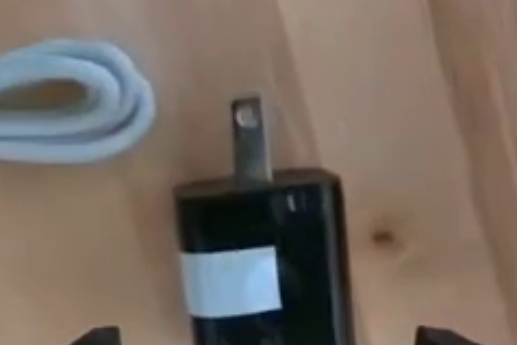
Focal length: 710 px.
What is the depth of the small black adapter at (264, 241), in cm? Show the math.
Real size: about 3.2 cm
Endpoints: (183, 250), (343, 234)
Apparent size = sqrt((343 - 183)^2 + (250 - 234)^2) = 161 px
Distance = focal length * real size / apparent size = 710 * 3.2 / 161 = 14.1 cm
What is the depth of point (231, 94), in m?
0.156
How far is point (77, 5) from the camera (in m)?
0.151
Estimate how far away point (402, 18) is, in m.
0.155
